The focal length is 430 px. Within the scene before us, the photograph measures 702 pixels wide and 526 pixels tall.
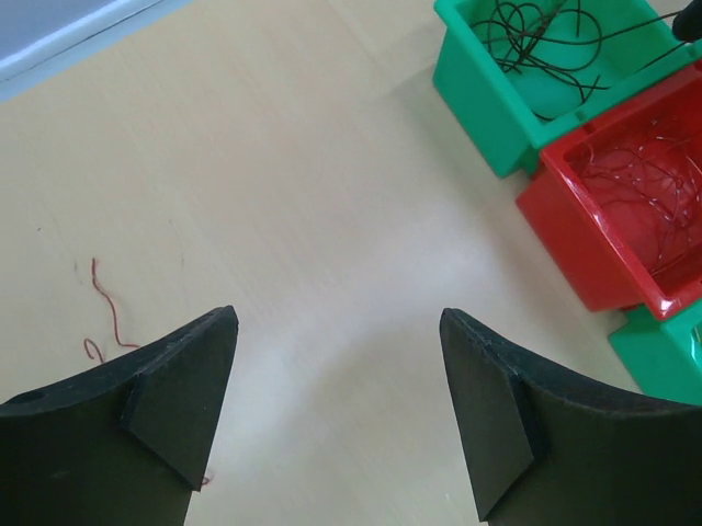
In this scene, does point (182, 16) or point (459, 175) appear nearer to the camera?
point (459, 175)

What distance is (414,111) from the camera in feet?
1.130

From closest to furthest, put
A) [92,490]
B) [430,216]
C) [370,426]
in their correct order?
[92,490], [370,426], [430,216]

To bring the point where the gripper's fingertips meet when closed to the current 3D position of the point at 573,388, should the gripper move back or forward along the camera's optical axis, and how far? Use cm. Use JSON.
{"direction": "back", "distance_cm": 7.2}

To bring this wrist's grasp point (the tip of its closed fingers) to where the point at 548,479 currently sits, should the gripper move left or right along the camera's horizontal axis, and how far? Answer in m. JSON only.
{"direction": "right", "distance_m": 0.038}

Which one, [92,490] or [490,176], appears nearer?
[92,490]

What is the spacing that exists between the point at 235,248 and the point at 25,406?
25.7cm

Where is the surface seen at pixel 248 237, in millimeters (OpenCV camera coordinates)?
(-79, -24, 320)

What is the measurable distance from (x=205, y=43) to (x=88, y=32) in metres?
0.102

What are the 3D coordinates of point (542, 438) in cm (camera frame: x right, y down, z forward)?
(3.2, 2.9, 7.2)

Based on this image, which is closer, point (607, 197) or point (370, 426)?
point (370, 426)

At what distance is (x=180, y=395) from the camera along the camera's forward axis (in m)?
0.103

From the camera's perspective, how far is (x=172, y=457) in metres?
0.098

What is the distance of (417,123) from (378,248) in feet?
0.354

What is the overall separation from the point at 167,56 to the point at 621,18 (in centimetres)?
36.2

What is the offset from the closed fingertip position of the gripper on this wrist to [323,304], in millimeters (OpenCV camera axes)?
(-17, 9, 162)

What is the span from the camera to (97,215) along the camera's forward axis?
0.321m

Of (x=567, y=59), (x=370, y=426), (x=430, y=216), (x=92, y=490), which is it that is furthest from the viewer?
(x=567, y=59)

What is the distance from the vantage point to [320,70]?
1.148ft

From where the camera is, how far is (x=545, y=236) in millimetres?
313

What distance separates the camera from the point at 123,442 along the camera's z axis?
0.256 ft

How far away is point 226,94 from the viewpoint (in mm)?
344

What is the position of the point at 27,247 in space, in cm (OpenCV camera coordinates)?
(-24.2, -1.6, 31.5)

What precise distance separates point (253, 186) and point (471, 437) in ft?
0.864

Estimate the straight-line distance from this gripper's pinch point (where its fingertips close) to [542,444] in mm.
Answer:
87

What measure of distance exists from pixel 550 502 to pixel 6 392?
0.356 m

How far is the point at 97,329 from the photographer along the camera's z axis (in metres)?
0.304
